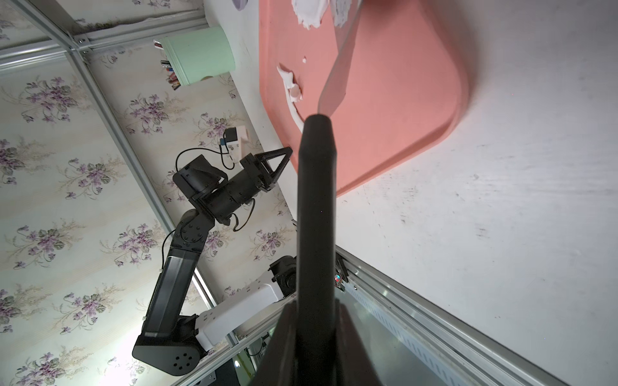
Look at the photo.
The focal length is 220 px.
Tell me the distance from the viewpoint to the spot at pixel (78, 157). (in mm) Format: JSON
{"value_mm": 649}
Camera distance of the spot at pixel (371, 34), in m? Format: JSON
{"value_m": 0.175}
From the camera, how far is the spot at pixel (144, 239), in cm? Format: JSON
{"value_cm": 72.0}
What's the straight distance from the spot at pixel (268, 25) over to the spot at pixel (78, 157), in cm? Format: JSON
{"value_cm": 72.4}
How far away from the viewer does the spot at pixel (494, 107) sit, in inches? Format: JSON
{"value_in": 4.9}
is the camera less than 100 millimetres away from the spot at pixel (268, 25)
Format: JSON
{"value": false}
